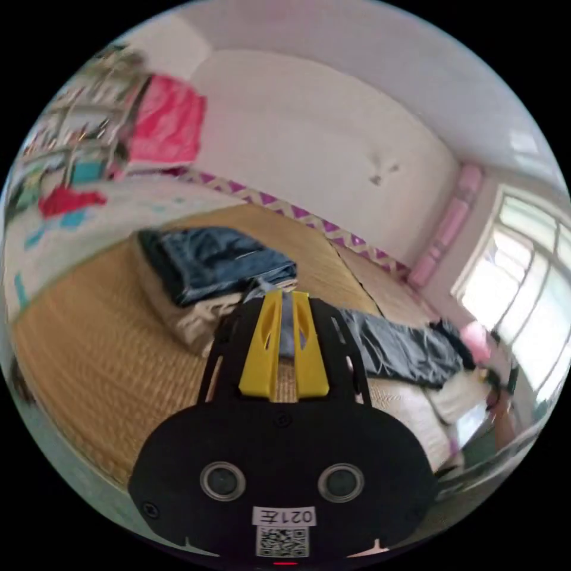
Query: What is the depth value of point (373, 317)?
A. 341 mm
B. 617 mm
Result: B
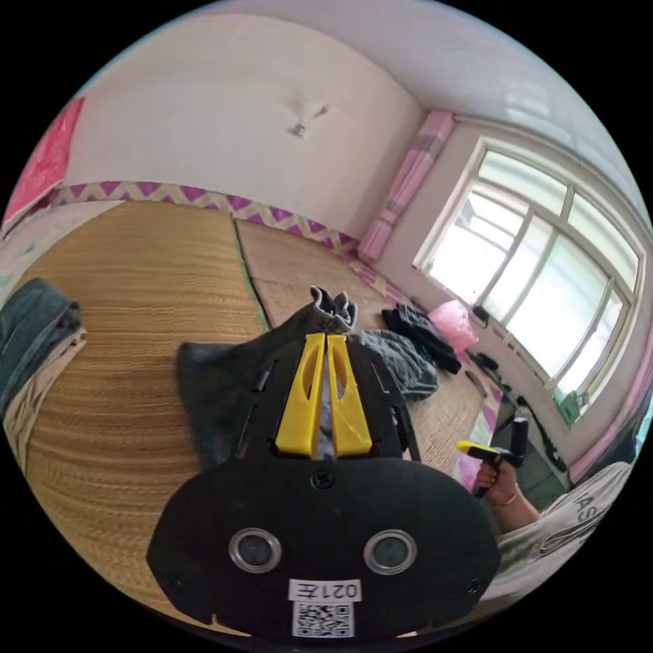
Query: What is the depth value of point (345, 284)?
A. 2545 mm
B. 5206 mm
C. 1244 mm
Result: C
